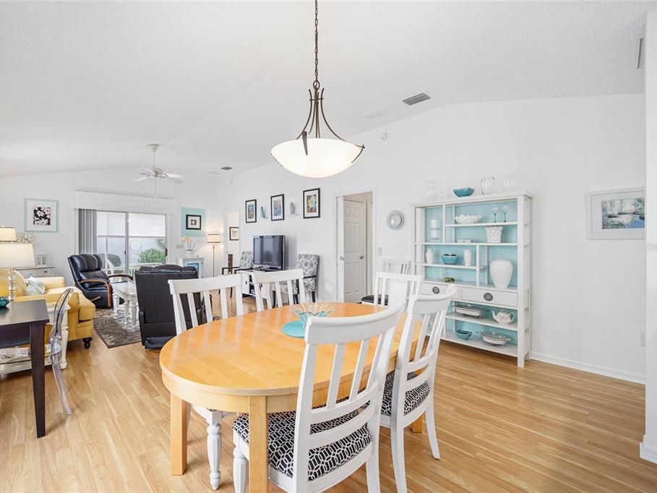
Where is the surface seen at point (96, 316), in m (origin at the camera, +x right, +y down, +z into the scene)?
(-3.62, 1.08, 4.82)

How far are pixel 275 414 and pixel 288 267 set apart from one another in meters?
4.81

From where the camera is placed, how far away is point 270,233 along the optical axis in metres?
6.61

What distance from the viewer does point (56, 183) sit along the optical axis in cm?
618

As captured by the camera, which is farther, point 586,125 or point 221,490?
point 586,125

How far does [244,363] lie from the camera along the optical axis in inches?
52.9

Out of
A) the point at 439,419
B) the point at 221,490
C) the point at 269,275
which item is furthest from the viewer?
the point at 269,275

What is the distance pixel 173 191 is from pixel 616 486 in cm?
845

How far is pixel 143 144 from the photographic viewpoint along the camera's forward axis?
4.83 metres

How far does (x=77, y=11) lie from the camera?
165 centimetres

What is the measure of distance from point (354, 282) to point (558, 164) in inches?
139

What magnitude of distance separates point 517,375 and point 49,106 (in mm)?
4895

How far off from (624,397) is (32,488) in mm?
3932

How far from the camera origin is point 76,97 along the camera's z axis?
2678 millimetres

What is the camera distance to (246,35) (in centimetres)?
226

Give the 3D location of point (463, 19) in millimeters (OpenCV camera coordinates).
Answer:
(907, -1536, 2179)

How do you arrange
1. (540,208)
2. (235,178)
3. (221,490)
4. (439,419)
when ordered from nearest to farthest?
(221,490)
(439,419)
(540,208)
(235,178)

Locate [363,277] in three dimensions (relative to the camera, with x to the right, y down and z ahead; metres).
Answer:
(0.67, 0.61, 6.18)

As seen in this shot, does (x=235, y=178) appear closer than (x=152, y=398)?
No

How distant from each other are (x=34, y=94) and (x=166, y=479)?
118 inches

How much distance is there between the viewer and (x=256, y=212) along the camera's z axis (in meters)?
6.94

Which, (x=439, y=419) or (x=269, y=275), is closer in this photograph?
(x=439, y=419)

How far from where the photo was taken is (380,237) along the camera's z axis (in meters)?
4.63
